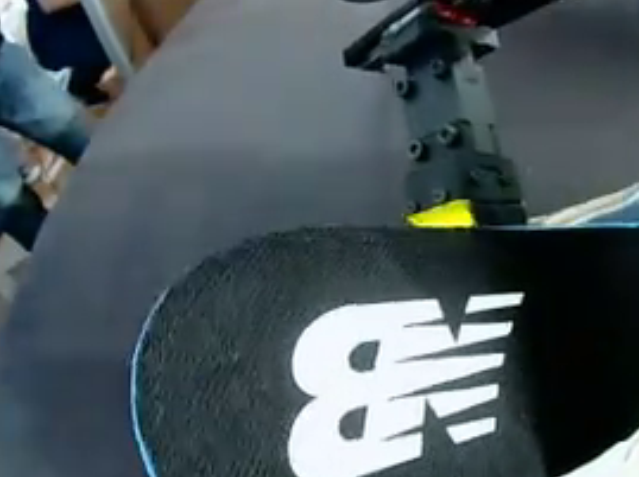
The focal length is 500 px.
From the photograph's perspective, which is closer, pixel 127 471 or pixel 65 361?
pixel 127 471

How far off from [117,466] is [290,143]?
0.227 metres

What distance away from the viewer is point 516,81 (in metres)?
0.338

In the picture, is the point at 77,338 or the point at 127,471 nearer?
the point at 127,471

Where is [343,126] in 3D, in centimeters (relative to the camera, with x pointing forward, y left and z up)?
(34.3, -1.3, 7.7)

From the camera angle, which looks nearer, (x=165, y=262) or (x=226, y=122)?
(x=165, y=262)

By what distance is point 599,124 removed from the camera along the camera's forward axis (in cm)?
28.7

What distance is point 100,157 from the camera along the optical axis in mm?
434

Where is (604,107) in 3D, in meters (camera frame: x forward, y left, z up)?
(0.299, -0.184, 0.102)

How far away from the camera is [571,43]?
36.8cm

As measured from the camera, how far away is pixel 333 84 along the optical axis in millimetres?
390

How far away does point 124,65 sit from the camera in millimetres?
1422

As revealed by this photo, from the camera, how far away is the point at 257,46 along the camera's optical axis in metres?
0.491

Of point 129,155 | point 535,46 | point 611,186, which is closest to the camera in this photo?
point 611,186

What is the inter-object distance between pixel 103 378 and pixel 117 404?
0.023 m

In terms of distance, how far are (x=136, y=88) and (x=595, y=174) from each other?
1.531ft

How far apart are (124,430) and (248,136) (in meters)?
0.221

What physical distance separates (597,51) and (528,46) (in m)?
0.057

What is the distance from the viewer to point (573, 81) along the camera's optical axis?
32.6 centimetres

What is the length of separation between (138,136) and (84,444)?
0.922 feet

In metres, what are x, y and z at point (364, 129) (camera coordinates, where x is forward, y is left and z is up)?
(0.335, -0.027, 0.074)

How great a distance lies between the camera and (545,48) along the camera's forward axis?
0.367 meters

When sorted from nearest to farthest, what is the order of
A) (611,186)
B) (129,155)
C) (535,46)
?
(611,186) → (535,46) → (129,155)
